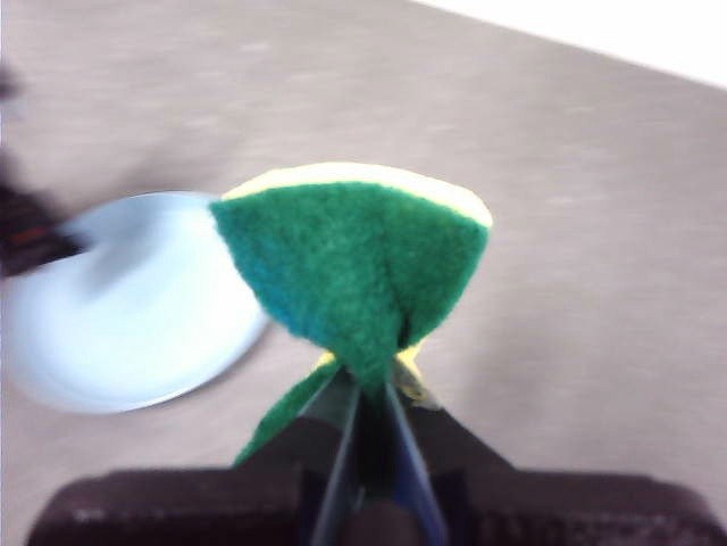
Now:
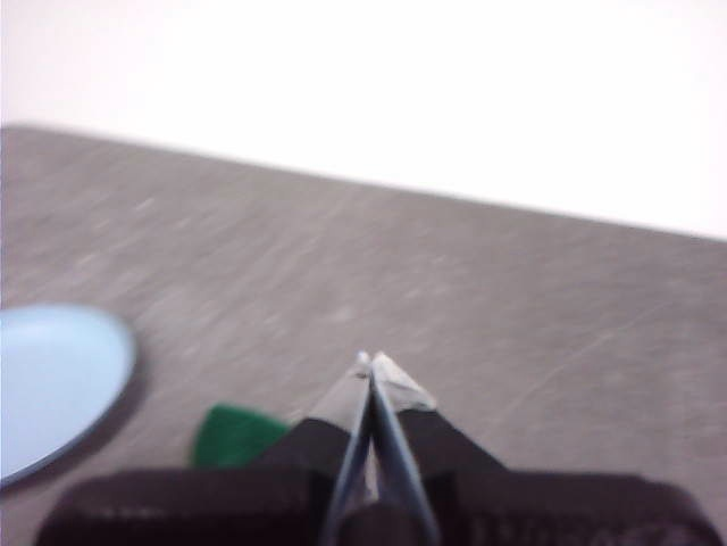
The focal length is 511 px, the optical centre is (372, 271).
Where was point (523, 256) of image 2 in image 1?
[694, 157]
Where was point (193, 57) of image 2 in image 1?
out of view
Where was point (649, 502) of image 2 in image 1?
on the gripper
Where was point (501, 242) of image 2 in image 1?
[670, 134]
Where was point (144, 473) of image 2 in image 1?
on the gripper
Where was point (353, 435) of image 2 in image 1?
on the gripper
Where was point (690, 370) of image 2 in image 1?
out of view
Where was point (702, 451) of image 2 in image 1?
out of view
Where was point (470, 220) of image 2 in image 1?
[635, 95]
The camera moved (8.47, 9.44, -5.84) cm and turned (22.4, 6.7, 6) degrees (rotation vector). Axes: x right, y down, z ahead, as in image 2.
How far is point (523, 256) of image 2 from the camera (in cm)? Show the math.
Same point in image 1: (694, 157)
Lens distortion: small
Corrected for the turn = (694, 157) rotated by (-22.4, -6.7, -6) degrees = (608, 332)
Disparity in x = 608 − 523 = 85 px
Pixels from centre = 608 − 372 = 236 px
Depth = (focal length × move right − pixels from centre × move ahead) ÷ disparity = (511 × 8.47 − 236 × (-5.84)) ÷ 85 = (4328.17 − (-1378.24)) ÷ 85 = 5706.41 ÷ 85 = 67.1 cm
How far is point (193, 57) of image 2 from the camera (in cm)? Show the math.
Same point in image 1: out of view, so can't triangulate
Depth by eye ≈ 80.9 cm
